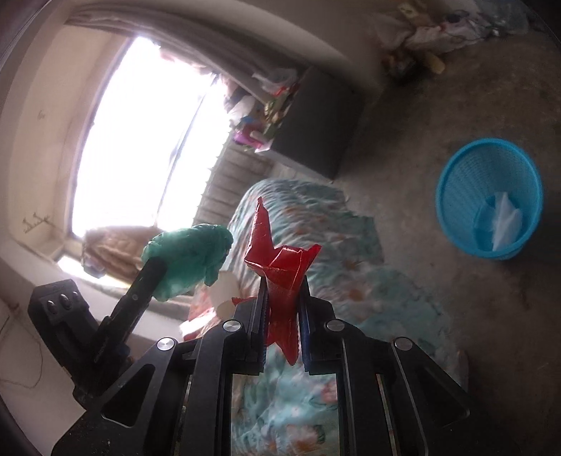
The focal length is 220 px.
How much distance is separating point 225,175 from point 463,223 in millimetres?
2316

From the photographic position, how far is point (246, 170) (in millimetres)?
2400

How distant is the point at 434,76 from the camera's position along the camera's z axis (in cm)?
63.0

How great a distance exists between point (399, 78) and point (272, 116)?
0.70m

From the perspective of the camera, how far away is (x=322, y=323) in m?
0.08

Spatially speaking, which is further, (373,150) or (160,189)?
(160,189)

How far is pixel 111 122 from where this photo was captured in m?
1.87

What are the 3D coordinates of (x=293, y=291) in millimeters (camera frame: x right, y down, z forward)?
(6, 30, 102)

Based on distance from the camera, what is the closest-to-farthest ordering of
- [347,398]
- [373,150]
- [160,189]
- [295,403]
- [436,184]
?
[347,398]
[295,403]
[436,184]
[373,150]
[160,189]

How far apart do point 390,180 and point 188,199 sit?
7.178 ft

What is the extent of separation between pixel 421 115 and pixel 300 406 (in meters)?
1.01

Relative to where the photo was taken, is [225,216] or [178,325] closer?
[178,325]

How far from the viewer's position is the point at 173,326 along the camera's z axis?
1.47 m

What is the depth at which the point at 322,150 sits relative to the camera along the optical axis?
3.626 ft

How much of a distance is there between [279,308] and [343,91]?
51.32 inches

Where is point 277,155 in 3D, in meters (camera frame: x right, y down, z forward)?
(-0.019, -0.382, 1.117)

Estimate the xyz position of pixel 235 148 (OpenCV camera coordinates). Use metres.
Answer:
(-0.494, -0.879, 2.288)

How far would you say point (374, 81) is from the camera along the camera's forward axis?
0.94 meters

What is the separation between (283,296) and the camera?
4.07 inches

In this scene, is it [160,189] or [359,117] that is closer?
[359,117]

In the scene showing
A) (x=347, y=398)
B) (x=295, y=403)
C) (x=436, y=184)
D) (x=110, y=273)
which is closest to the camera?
(x=347, y=398)

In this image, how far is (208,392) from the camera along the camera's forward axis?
0.158 ft

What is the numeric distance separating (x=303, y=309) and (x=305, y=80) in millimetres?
1227
